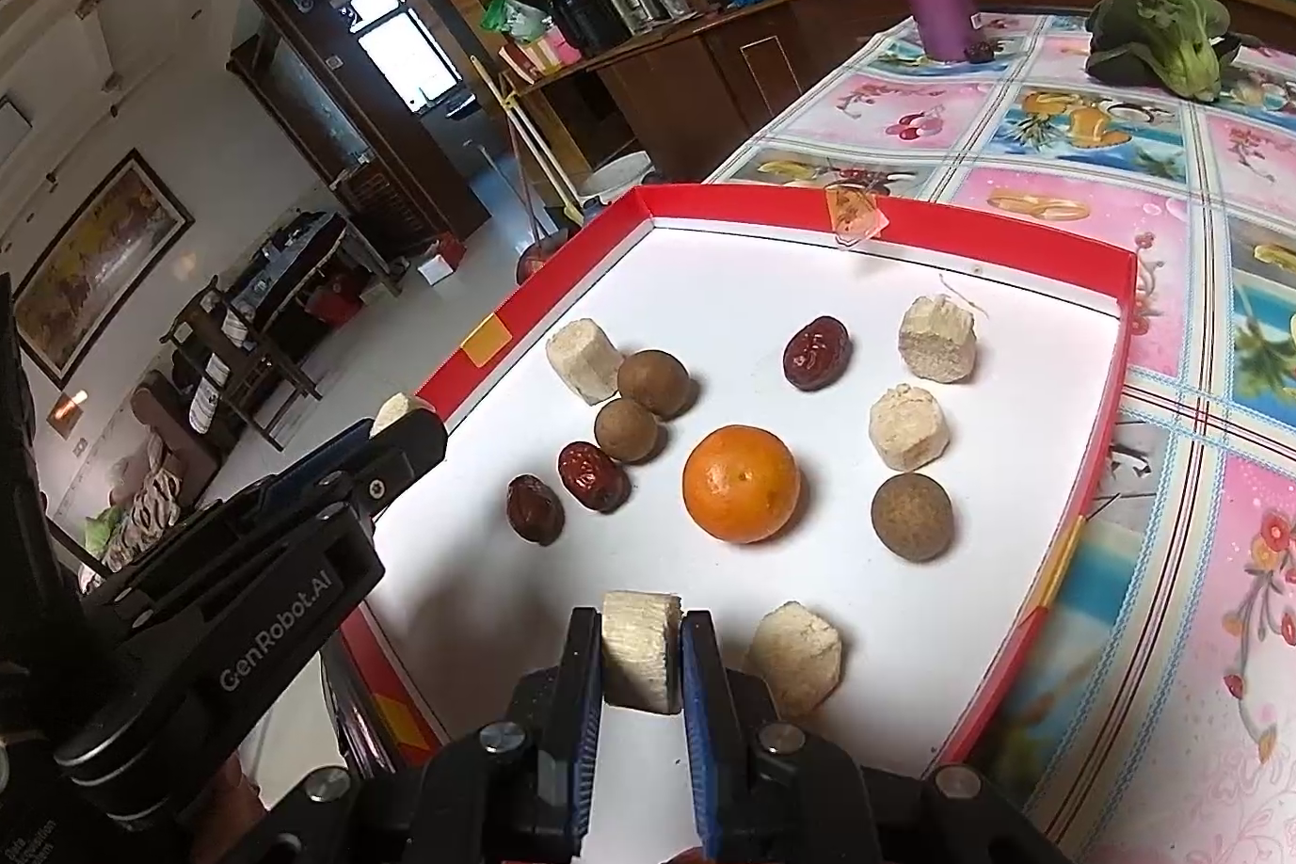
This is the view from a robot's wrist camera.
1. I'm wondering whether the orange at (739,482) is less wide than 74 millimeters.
Yes.
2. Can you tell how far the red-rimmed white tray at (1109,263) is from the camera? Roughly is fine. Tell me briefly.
Approximately 138 millimeters.
